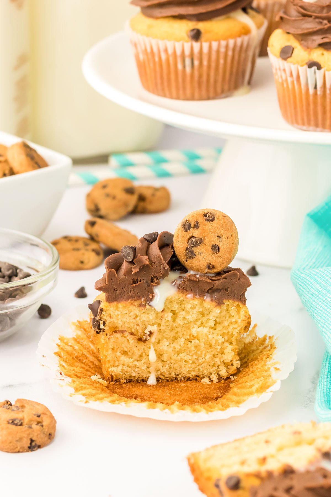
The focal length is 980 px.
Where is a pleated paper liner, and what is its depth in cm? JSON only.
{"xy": [166, 397], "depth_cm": 38.9}
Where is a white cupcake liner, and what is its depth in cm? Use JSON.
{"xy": [140, 409], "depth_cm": 36.8}
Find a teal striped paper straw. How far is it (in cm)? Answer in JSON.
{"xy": [143, 171], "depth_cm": 64.6}
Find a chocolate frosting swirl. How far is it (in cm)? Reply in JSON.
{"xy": [159, 268], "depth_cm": 38.8}
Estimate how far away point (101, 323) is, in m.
0.395
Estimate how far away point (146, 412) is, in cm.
36.6
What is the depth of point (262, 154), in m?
0.506
